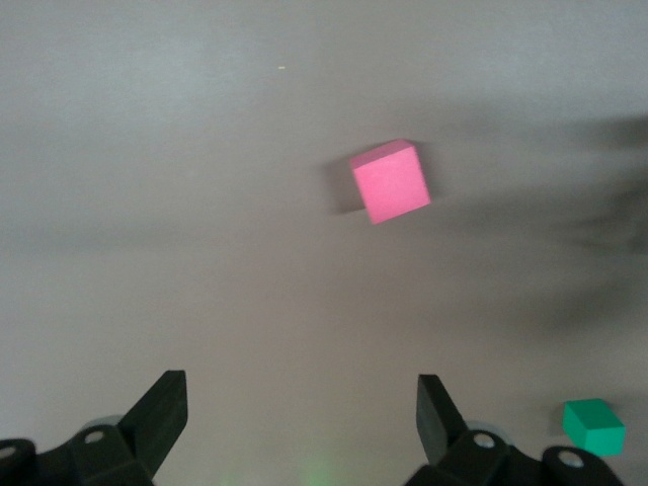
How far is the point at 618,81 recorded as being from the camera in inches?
15.53

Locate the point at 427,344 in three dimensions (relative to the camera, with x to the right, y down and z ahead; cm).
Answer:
(13.1, 12.7, 51.0)

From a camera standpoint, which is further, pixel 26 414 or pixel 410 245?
pixel 26 414

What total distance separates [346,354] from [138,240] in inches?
11.57

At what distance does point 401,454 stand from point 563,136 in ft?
1.572

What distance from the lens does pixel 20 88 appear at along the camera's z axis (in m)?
0.394

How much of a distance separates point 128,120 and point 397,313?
1.231 feet

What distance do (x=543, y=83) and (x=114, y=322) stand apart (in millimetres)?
564

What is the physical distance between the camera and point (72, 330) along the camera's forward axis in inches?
19.68

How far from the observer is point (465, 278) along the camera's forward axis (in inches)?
18.70

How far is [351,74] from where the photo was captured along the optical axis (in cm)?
39.1

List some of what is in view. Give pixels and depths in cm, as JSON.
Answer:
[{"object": "pink cube", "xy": [390, 182], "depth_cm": 37.4}]

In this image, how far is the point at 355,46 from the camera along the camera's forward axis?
1.252 feet

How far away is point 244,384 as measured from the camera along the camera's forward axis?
53.2cm

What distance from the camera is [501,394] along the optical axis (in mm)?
541

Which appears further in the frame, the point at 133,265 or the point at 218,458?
the point at 218,458

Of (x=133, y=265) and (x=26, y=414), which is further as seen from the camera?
(x=26, y=414)

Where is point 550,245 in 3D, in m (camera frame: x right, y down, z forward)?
(0.263, -0.002, 0.460)
